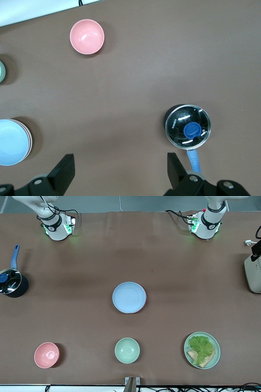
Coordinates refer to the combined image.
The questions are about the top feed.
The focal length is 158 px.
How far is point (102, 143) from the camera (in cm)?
69.3
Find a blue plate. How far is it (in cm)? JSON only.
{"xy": [12, 142], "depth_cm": 67.8}
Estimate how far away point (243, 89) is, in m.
0.65
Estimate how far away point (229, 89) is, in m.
0.66
